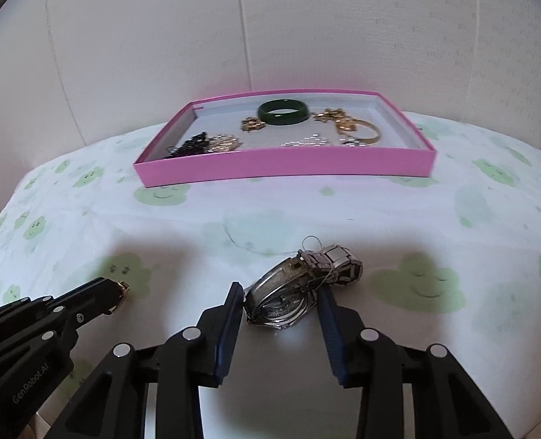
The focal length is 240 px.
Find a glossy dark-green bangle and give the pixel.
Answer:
(284, 112)

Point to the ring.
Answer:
(123,287)

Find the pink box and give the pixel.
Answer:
[286,164]

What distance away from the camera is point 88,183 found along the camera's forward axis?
263mm

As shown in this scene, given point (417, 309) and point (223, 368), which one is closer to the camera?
point (223, 368)

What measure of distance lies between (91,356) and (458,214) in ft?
0.998

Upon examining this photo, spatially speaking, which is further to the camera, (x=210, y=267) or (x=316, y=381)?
(x=210, y=267)

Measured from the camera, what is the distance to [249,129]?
28.4 centimetres

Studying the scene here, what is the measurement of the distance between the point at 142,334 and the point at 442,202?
0.829 ft

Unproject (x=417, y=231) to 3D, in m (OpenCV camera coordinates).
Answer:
(0.109, 0.008, 0.152)

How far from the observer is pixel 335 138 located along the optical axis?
25.4 cm

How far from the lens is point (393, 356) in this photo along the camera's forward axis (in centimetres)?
6.0

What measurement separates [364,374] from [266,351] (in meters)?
0.063

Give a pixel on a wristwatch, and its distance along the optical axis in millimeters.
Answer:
(278, 296), 111 millimeters

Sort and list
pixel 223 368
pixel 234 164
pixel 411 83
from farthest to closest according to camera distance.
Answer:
pixel 411 83 → pixel 234 164 → pixel 223 368

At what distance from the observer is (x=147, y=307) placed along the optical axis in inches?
5.21

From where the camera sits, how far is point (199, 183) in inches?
8.58

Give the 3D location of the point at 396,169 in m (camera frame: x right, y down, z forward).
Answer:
(0.114, -0.047, 0.193)

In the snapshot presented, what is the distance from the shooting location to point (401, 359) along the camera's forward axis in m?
0.061

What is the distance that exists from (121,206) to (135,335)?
14.4 centimetres

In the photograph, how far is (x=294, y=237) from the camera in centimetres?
16.1
